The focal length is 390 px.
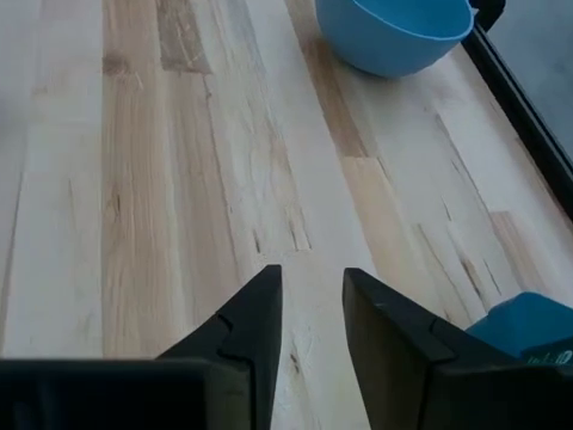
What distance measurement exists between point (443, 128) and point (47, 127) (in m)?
0.339

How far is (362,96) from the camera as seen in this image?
36.9cm

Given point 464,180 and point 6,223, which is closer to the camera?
point 6,223

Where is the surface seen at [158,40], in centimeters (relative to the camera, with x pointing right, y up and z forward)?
(-10.8, 14.7, 32.4)

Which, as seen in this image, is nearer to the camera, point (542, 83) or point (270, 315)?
point (270, 315)

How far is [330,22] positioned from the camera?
1.128 feet

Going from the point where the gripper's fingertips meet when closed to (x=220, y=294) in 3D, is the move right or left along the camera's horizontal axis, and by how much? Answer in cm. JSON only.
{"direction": "left", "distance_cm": 4.8}

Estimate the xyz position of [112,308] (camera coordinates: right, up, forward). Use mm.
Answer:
(-94, -51, 208)

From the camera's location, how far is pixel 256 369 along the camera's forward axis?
0.060 metres

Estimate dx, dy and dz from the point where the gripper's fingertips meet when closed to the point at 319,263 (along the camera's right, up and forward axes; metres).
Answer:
(0.014, -0.013, 0.154)

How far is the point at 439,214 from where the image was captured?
1.054ft

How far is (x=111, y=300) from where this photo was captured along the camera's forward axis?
0.210 metres

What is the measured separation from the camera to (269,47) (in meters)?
0.364

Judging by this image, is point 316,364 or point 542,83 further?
point 542,83

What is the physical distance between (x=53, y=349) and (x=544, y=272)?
1.178ft

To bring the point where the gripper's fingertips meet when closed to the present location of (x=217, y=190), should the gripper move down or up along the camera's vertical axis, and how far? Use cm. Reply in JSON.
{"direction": "up", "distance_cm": 3.6}

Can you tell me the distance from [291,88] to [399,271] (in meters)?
0.181

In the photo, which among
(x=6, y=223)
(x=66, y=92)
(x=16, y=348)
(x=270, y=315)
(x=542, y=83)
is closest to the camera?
(x=270, y=315)

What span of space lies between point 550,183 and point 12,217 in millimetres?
452

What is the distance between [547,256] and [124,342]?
33.9cm

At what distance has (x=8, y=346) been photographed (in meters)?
0.185

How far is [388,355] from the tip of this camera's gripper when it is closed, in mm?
39

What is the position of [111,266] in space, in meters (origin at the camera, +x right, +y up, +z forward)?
(-0.100, -0.030, 0.219)

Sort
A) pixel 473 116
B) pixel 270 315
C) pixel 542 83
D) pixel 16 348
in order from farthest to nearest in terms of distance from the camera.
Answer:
pixel 542 83 → pixel 473 116 → pixel 16 348 → pixel 270 315

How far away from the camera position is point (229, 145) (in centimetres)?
29.0

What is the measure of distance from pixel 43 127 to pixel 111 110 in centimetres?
4.5

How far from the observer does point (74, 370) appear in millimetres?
34
